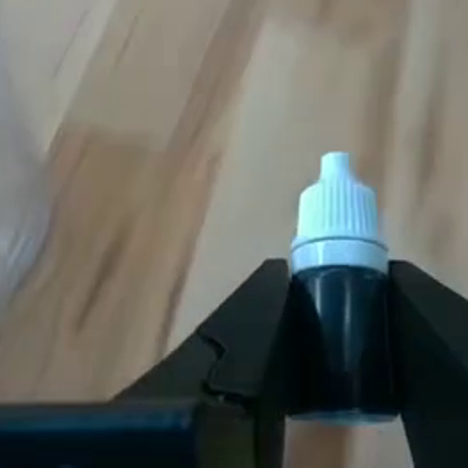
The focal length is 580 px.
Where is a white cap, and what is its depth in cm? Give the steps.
Location: (337, 241)
Edge pixels: (300, 213), (377, 212)
Size in pixels = √((377 − 300)² + (213 − 212)²) = 77 px
Actual size ≈ 1.4 cm
Depth = focal length × actual size ÷ size in pixels = 580 × 1.4 ÷ 77 = 10.5 cm
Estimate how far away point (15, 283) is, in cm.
13.2
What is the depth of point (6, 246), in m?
0.135
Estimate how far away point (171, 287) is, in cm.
13.5
